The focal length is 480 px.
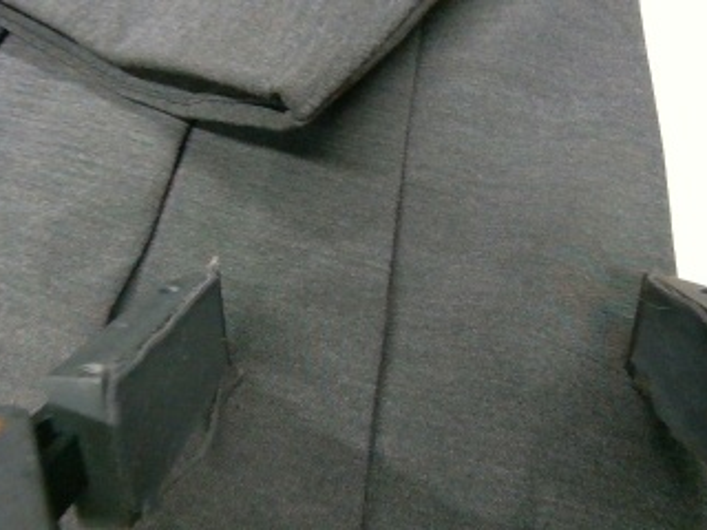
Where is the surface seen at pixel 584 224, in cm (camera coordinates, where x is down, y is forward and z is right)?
(-1.0, 11.9, 5.9)

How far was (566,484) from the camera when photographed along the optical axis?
8.8 cm

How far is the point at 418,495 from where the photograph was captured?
0.291ft

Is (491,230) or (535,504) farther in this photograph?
(491,230)

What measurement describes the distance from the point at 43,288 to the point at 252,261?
43 mm

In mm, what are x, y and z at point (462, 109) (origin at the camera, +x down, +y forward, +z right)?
(-48, 146, 34)

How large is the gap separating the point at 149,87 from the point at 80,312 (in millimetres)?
69

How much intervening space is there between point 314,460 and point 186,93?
0.10m

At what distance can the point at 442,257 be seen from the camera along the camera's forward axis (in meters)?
0.12

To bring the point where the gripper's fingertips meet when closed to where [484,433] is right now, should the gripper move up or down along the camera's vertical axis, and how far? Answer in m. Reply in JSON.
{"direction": "down", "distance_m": 0.027}

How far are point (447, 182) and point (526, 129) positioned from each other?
3.4 centimetres

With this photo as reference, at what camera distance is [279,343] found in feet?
0.33

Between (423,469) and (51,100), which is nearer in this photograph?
(423,469)

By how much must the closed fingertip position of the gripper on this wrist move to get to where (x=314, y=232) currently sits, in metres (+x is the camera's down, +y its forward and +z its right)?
(-0.014, 0.009, -0.026)

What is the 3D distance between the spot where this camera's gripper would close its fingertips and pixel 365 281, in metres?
0.01

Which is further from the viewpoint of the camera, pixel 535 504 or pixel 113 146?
pixel 113 146

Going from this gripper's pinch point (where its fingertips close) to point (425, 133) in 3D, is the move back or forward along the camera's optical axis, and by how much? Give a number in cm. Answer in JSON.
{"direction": "forward", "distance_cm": 2.9}

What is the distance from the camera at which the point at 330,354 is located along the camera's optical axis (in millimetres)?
100

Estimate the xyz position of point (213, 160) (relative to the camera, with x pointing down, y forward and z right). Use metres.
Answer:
(-0.029, 0.136, -0.039)

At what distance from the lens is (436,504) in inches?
3.47

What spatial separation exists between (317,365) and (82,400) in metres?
0.04

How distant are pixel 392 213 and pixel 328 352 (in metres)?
0.04

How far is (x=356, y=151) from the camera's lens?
0.14 meters

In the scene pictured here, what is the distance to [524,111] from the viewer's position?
14.5 centimetres

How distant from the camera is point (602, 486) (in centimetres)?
8.8
